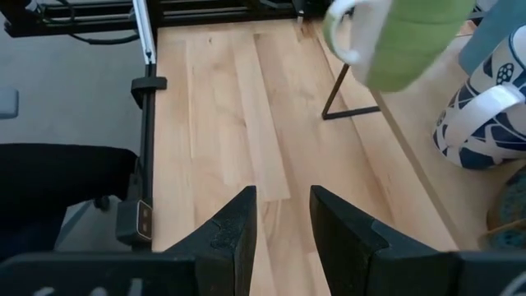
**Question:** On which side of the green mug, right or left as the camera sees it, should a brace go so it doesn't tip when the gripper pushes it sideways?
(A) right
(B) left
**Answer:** (A) right

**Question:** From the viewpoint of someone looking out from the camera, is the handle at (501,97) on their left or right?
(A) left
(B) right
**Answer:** (B) right

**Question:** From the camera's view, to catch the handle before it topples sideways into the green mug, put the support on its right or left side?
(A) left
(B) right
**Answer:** (A) left

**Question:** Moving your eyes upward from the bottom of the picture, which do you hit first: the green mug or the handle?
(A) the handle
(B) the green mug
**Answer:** (A) the handle

